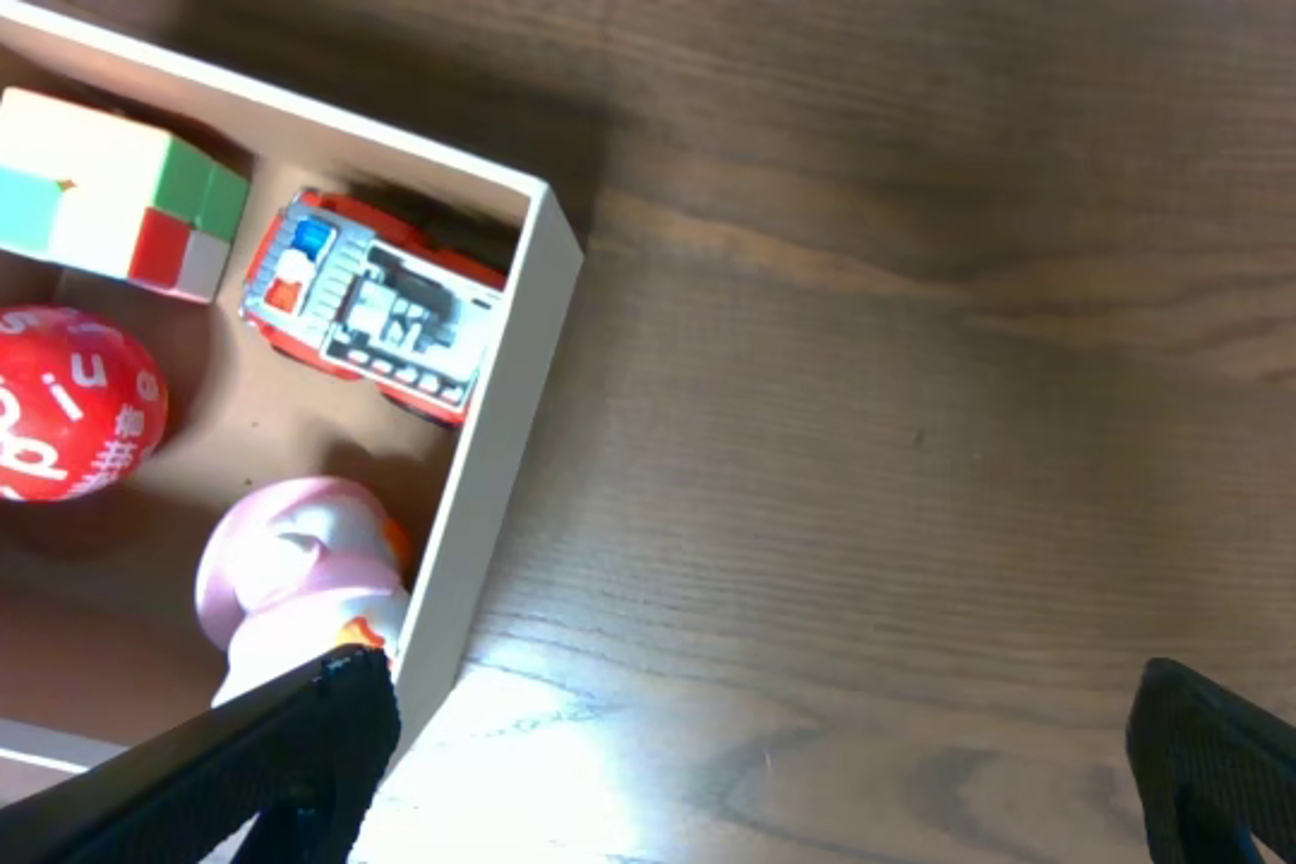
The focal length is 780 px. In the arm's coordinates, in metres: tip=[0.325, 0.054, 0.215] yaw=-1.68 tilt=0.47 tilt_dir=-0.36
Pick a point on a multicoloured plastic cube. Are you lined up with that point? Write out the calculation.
Multicoloured plastic cube: pixel (116, 205)
Going straight down, the gripper lands at: (684, 530)
Offset right in the image ≈ -0.182 m
Offset up in the image ≈ 0.109 m
Image right, in the arm's axes = (cos(yaw), sin(yaw)) = (cos(-1.68), sin(-1.68)) = (-0.109, -0.994)
Image up, in the arm's axes = (-sin(yaw), cos(yaw)) = (0.994, -0.109)
Move = offset right * image right + offset up * image up = -0.182 * (-0.109, -0.994) + 0.109 * (0.994, -0.109) = (0.128, 0.169) m
Target = tip + move = (0.325, 0.054) + (0.128, 0.169) = (0.453, 0.223) m
Length of the move = sqrt(0.128^2 + 0.169^2) = 0.212 m
Lined up (within 0.02 m)? 0.212 >= 0.02, so no
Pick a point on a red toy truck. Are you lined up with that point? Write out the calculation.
Red toy truck: pixel (370, 303)
Going straight down, the gripper lands at: (684, 530)
Offset right in the image ≈ -0.096 m
Offset up in the image ≈ 0.075 m
Image right, in the arm's axes = (cos(yaw), sin(yaw)) = (cos(-1.68), sin(-1.68)) = (-0.109, -0.994)
Image up, in the arm's axes = (-sin(yaw), cos(yaw)) = (0.994, -0.109)
Move = offset right * image right + offset up * image up = -0.096 * (-0.109, -0.994) + 0.075 * (0.994, -0.109) = (0.085, 0.087) m
Target = tip + move = (0.325, 0.054) + (0.085, 0.087) = (0.410, 0.141) m
Length of the move = sqrt(0.085^2 + 0.087^2) = 0.122 m
Lined up (within 0.02 m)? 0.122 >= 0.02, so no
